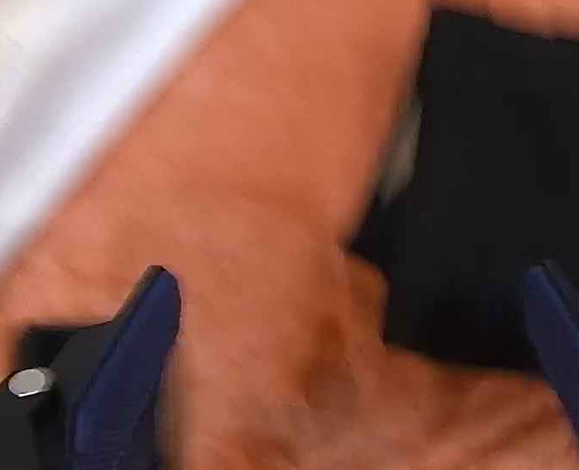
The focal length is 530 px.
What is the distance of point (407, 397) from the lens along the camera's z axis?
21.3 cm

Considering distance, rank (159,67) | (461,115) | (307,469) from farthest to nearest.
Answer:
(159,67)
(461,115)
(307,469)

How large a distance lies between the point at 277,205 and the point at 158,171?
7.4 cm

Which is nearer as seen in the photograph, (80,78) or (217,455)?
(217,455)

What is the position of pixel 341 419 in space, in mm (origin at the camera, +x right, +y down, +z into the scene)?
(20, 79, 214)

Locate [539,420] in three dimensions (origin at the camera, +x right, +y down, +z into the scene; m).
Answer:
(0.101, 0.084, 0.196)

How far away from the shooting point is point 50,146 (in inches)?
11.24

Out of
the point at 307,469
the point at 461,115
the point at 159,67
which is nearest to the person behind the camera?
the point at 307,469

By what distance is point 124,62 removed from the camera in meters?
0.307

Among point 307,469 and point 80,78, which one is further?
point 80,78

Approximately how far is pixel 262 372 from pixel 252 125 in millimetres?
137

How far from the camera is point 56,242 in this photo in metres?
0.278

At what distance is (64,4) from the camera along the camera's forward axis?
282 millimetres

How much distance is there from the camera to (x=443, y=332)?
215 millimetres

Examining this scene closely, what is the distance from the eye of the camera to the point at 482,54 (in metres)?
0.277

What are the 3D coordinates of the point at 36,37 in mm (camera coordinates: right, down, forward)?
(-158, -111, 276)

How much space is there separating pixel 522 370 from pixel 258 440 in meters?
0.115

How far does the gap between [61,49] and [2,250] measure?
12.5 centimetres

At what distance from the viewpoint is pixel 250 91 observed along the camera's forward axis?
0.301m

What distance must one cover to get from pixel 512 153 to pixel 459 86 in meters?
0.052

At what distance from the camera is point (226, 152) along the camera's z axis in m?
0.284

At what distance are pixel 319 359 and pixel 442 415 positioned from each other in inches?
2.30

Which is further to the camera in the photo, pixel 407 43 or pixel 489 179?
pixel 407 43
